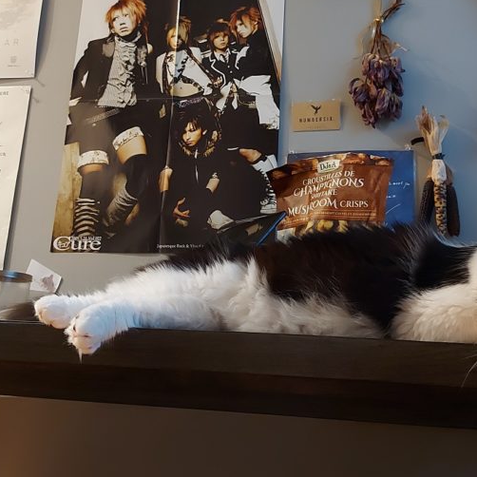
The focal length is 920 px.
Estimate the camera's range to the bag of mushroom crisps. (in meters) 1.24
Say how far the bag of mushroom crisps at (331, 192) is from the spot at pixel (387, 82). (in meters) 0.18
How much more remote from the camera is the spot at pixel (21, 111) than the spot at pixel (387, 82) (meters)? 0.20
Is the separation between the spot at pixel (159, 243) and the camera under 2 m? yes
